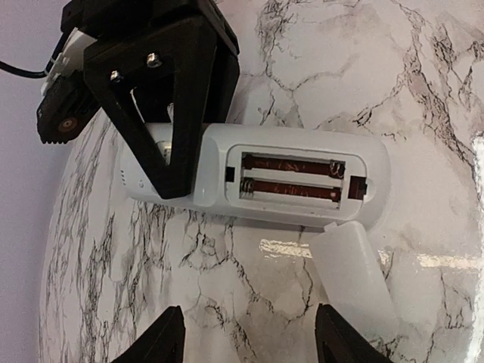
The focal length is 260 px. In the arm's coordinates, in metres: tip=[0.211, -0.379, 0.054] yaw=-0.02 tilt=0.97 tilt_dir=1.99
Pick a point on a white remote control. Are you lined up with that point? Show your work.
White remote control: at (212, 178)
Where the gripper would land if it went straight down: (292, 311)
Error right in the image ≈ -0.011 m
Error up in the image ≈ 0.062 m
Image right, in the arm's axes = (cos(yaw), sin(yaw)) = (cos(-0.02), sin(-0.02)) = (1.000, -0.020)
Image up, in the arm's axes = (-sin(yaw), cos(yaw)) = (0.020, 1.000)
Move = error right · image right + error up · image up = -0.011 · (1.000, -0.020) + 0.062 · (0.020, 1.000) = (-0.010, 0.062) m
Goal = tip + move = (0.211, -0.379) + (-0.010, 0.062) = (0.201, -0.317) m
Length of the move = √((-0.010)² + 0.062²) = 0.063 m
Lined up (within 0.02 m)? 0.063 ≥ 0.02, so no
